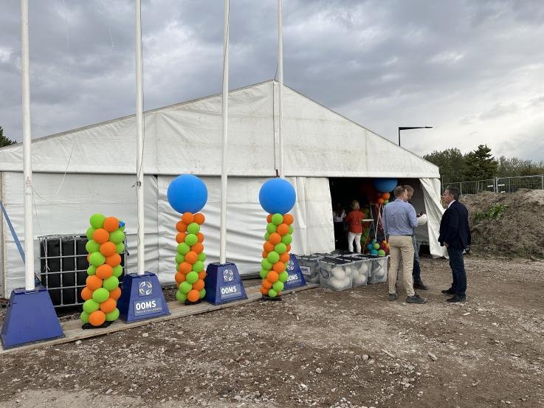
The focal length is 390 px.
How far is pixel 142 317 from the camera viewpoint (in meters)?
4.95

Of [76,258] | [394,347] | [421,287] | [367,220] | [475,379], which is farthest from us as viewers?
[367,220]

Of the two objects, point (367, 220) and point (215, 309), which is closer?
point (215, 309)

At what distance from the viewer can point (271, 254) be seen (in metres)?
5.92

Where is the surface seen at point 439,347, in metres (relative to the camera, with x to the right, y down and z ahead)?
(1.78, 1.52, 4.15)

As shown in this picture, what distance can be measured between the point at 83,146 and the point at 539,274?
29.9 feet

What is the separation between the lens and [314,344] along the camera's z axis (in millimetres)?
4238

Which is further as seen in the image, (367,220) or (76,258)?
(367,220)

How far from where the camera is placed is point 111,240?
4.63m

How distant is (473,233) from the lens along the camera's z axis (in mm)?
11922

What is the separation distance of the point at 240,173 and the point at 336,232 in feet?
17.5

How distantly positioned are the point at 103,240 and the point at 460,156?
4110 centimetres

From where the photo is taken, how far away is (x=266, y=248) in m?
6.03

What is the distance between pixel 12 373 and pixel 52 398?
76 cm

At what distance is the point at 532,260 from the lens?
991cm

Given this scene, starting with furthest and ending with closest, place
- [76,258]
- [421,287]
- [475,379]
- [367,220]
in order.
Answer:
[367,220] → [421,287] → [76,258] → [475,379]

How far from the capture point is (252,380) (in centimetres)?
340

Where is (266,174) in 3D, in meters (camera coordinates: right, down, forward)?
(-0.12, -0.58, 7.74)

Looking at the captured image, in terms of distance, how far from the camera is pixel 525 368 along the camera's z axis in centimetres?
364

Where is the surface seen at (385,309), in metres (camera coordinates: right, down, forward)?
(1.61, 1.50, 5.57)

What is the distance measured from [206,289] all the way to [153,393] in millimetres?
2698

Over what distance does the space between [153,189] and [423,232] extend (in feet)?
23.1

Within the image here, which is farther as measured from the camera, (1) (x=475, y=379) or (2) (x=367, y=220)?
(2) (x=367, y=220)
